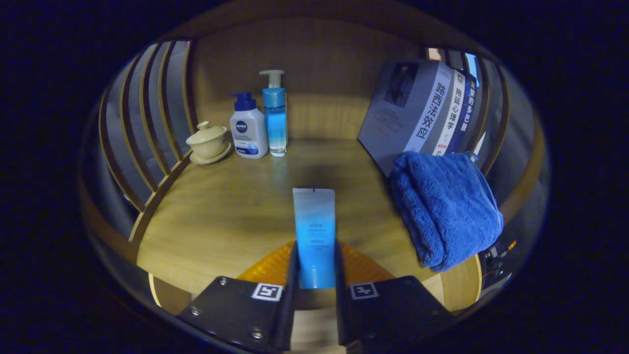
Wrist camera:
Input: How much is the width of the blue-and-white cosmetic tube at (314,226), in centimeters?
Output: I'd estimate 3.5cm.
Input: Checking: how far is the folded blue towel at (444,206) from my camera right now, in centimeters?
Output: Estimated at 12.6cm.
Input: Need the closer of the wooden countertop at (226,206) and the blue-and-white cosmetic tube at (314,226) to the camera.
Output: It looks like the blue-and-white cosmetic tube is nearer.
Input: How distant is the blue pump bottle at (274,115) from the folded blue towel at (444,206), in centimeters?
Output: roughly 28.2cm
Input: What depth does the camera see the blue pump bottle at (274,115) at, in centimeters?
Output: Close to 24.1cm.
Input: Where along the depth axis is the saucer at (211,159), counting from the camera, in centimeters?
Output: Around 25.2cm.
